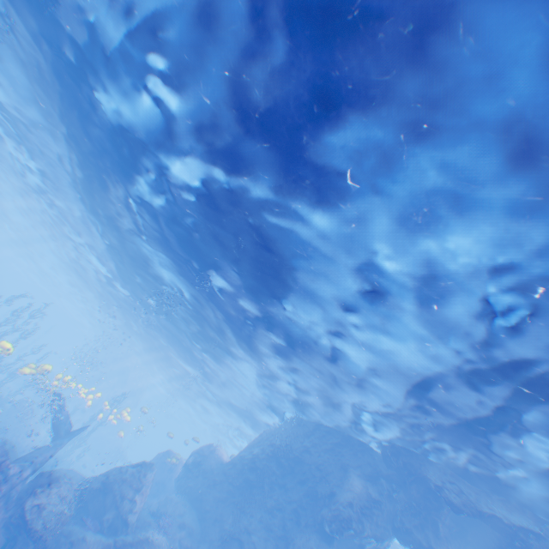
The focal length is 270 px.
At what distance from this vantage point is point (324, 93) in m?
6.37

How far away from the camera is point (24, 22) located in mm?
10977

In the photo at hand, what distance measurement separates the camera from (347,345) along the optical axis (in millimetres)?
11547

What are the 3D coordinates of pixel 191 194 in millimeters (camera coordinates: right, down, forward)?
(-3454, -3346, 11453)

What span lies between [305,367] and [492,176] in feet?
39.2

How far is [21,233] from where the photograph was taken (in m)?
39.4

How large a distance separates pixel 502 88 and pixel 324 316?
27.6 feet

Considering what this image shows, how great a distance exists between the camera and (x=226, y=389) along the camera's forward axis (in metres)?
26.4

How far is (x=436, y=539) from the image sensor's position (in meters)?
12.7

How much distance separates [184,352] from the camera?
27109mm

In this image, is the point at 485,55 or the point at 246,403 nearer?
the point at 485,55

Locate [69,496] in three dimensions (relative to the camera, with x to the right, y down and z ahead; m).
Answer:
(-9.08, 9.80, 12.13)

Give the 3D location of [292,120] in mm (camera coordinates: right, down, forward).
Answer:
(460, -4027, 7180)

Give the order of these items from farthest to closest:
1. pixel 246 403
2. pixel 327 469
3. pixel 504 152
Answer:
1. pixel 246 403
2. pixel 327 469
3. pixel 504 152

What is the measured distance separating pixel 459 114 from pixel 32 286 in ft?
344

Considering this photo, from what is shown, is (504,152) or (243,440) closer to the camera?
(504,152)

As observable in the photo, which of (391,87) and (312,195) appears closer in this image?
(391,87)

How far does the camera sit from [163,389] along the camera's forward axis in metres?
52.5

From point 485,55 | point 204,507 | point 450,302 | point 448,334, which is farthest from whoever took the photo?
point 204,507

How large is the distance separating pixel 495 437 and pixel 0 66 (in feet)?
91.5

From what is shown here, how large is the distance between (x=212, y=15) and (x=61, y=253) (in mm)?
34796

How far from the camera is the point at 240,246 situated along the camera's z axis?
11.7 meters

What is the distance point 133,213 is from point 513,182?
1629cm
